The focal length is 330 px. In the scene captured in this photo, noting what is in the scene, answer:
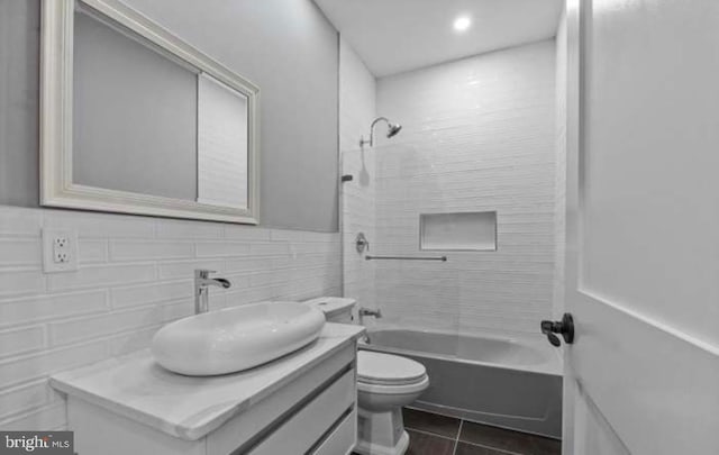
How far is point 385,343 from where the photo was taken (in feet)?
8.66

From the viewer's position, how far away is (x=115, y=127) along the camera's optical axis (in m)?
1.07

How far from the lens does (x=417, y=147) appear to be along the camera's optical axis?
2730 mm

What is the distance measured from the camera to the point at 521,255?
2639 mm

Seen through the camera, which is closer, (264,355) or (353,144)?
(264,355)

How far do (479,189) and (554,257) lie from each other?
79 centimetres

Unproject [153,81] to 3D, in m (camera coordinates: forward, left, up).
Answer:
(1.19, 0.75, 0.53)

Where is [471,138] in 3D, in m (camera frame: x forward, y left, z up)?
(2.82, -0.97, 0.77)

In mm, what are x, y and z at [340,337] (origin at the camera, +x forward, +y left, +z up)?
(1262, 72, -426)

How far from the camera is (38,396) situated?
851 millimetres

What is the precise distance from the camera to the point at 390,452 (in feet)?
5.62

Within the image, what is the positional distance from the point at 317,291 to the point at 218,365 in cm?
130

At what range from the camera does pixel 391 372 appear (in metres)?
1.76

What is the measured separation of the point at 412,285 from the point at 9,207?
7.45ft

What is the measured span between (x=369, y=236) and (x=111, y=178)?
1.90 meters

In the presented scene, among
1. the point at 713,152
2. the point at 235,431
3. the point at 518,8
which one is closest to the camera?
the point at 713,152

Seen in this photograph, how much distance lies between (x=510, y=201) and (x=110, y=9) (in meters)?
2.66

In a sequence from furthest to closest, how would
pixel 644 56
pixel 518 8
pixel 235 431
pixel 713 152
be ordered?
pixel 518 8
pixel 235 431
pixel 644 56
pixel 713 152

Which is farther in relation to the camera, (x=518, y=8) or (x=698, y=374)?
(x=518, y=8)

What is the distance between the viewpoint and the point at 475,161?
2801mm

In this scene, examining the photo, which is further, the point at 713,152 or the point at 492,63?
the point at 492,63

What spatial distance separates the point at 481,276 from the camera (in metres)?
2.76

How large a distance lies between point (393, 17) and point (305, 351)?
2.33 m
